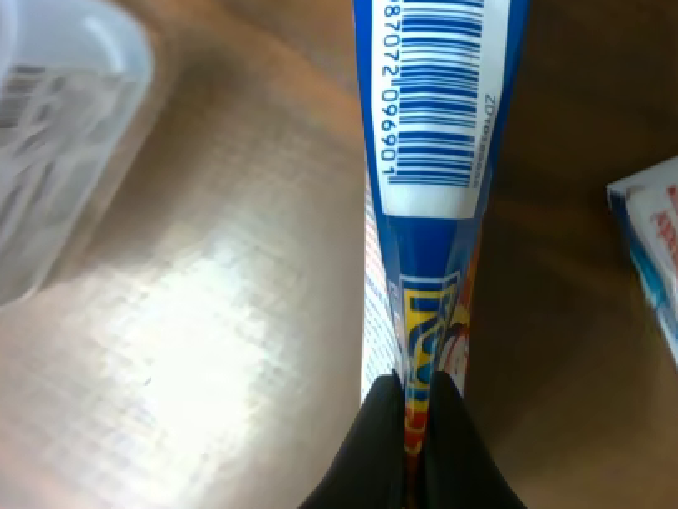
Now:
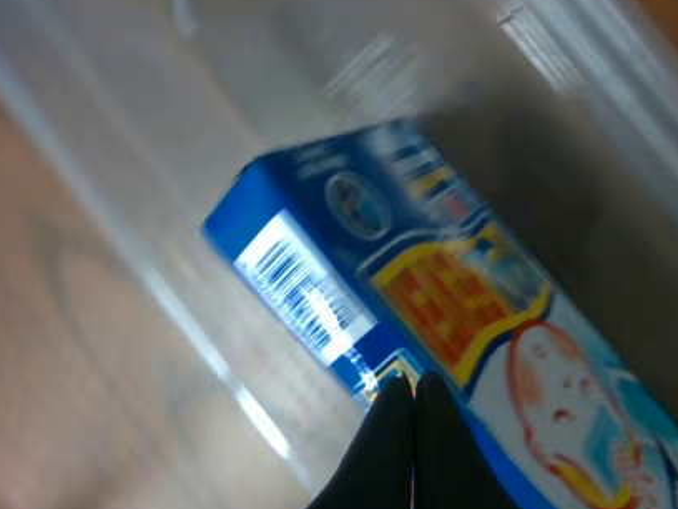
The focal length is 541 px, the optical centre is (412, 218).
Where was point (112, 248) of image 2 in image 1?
out of view
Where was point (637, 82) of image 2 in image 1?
out of view
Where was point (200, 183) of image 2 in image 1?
out of view
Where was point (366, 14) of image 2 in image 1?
out of view
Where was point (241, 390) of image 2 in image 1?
out of view
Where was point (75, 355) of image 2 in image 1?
out of view
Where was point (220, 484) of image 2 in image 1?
out of view
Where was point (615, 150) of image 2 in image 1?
out of view
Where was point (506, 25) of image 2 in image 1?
out of view
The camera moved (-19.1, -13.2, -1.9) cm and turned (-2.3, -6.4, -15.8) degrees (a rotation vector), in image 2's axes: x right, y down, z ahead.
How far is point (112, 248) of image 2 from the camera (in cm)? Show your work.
Match in image 1: out of view, so can't triangulate
Estimated depth ≈ 26.1 cm
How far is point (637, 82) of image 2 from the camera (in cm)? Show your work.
Match in image 1: out of view, so can't triangulate
Estimated depth ≈ 20.1 cm
